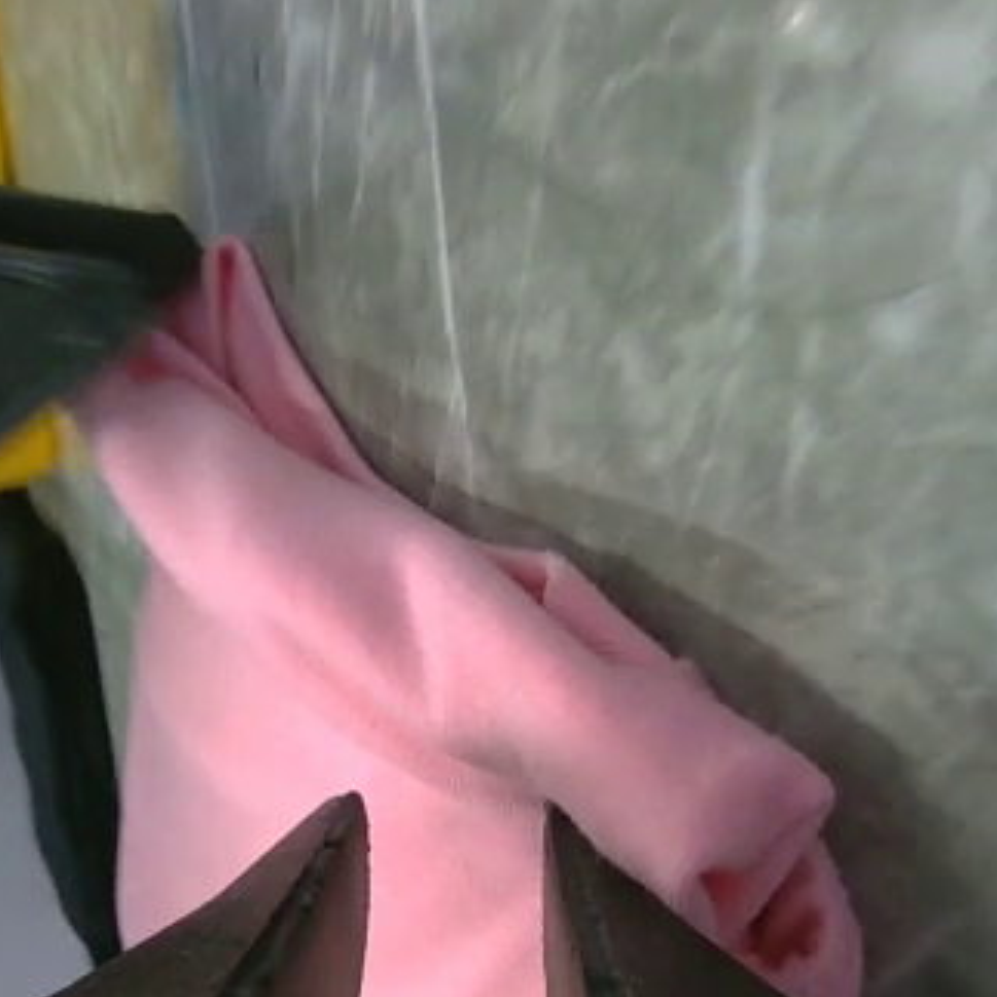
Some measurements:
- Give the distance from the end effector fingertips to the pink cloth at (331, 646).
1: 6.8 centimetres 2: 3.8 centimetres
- 2: 3.8 centimetres
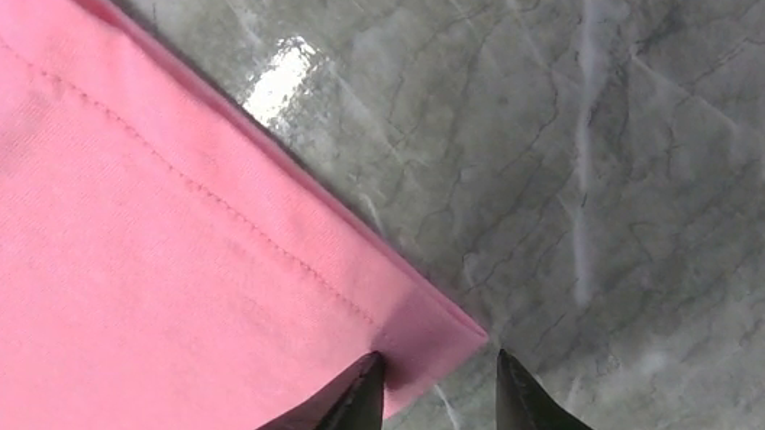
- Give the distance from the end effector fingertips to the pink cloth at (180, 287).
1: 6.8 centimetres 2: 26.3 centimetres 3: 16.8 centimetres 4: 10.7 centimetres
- 1: 6.8 centimetres
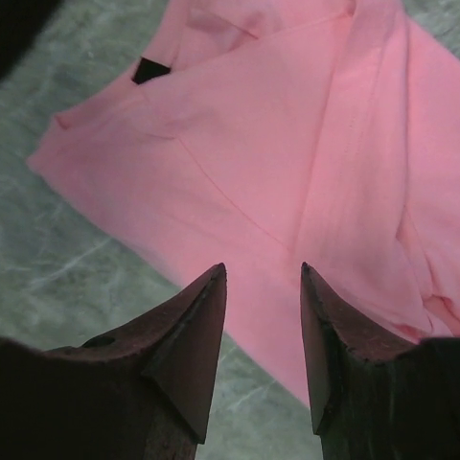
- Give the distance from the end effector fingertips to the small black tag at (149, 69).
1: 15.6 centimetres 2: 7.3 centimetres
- 1: 15.6 centimetres
